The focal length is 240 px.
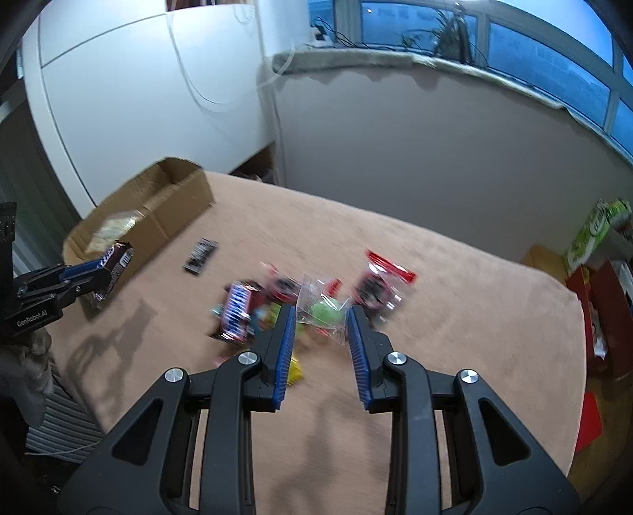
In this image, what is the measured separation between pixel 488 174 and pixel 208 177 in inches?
27.03

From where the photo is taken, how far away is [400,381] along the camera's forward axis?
6.6 cm

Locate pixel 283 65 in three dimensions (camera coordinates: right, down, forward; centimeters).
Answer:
(-10.9, -55.9, 57.3)

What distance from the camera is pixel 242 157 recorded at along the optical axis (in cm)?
71.3

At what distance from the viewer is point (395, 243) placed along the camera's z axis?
27.8 cm

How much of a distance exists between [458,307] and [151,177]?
53.3cm

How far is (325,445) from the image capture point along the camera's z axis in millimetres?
145

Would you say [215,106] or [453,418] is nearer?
[453,418]

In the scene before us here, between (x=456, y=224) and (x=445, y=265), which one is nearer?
(x=445, y=265)

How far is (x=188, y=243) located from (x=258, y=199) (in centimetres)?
12.1

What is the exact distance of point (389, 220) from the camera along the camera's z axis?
0.997 feet

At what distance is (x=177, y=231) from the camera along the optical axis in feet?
1.027

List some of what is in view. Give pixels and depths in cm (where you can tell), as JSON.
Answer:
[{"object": "small black packet", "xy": [201, 256], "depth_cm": 27.5}, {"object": "clear wrapper", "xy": [326, 313]}, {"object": "green carton", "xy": [594, 234]}]

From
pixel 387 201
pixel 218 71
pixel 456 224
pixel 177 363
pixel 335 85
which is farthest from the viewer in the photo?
pixel 387 201

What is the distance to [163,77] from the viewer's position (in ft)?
1.178

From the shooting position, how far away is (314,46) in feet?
2.271

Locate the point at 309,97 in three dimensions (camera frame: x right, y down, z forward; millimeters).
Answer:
(-29, -467, 640)

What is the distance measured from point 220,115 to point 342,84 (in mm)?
351
